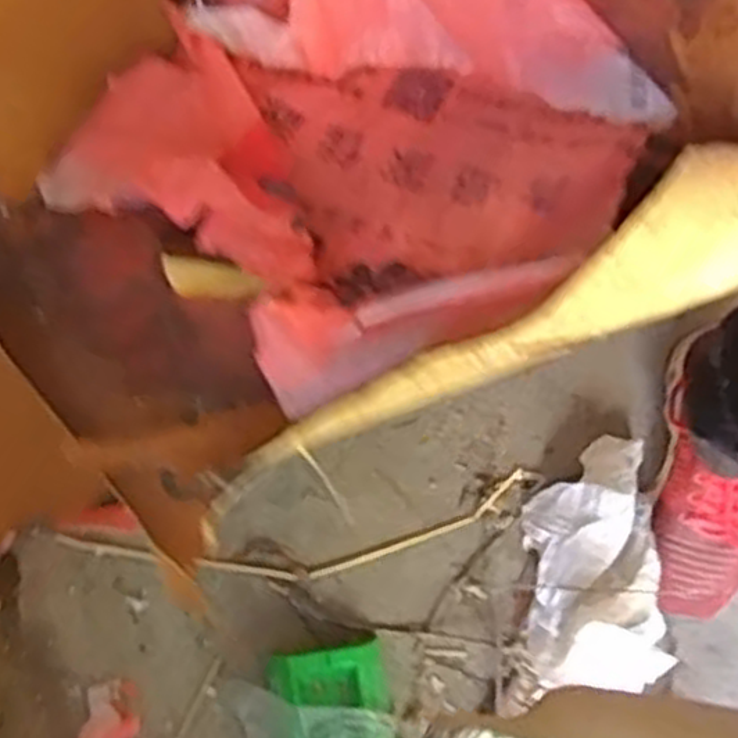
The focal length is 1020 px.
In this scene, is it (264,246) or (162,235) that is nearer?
(264,246)

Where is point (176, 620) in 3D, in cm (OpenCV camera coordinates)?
(-15.8, 20.7, 82.3)

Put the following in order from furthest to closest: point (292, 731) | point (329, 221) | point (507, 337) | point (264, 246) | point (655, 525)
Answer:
point (655, 525)
point (292, 731)
point (329, 221)
point (264, 246)
point (507, 337)

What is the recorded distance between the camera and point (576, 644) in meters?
0.79

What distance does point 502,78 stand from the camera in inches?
16.11

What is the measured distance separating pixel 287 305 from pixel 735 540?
607mm

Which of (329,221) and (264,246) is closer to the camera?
(264,246)

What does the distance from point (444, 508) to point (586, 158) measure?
533 millimetres

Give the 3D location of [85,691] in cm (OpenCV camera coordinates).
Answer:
(-22.8, 26.0, 79.9)

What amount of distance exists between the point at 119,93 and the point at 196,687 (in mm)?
552

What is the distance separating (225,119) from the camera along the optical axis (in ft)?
1.27

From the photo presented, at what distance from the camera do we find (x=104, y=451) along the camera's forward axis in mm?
353

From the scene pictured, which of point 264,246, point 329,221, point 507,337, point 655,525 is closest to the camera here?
point 507,337

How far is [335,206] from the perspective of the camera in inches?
15.22

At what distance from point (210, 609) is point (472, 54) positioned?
0.55 m

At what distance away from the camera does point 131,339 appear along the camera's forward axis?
370mm

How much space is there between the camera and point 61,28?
0.40 m

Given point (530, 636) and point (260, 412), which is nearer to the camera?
point (260, 412)

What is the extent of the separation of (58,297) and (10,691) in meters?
0.54

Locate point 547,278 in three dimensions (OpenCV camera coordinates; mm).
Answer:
(56, -29, 332)

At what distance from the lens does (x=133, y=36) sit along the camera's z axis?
16.59 inches

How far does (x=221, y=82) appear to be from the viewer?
1.330ft

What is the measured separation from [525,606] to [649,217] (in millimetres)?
602
